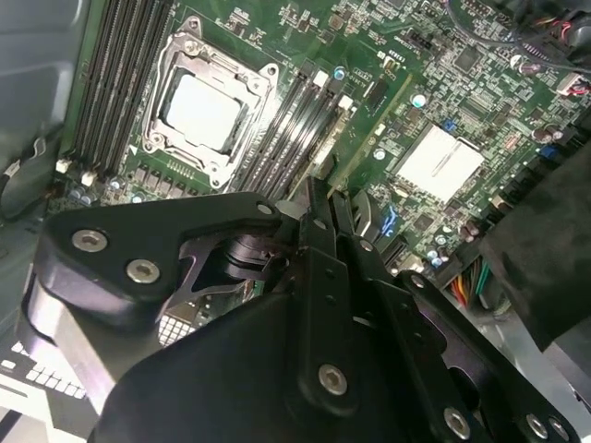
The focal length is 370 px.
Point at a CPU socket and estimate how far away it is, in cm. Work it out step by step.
Pixel: (210, 101)
Edge pixels: (157, 75), (257, 135)
Size in pixels = √((257 − 157)² + (135 − 75)²) = 117 px
Real size ≈ 7.7 cm
Distance = focal length × real size / size in pixels = 370 × 7.7 / 117 = 24.4 cm
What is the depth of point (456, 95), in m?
0.24
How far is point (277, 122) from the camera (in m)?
0.25
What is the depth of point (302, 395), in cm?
6.1
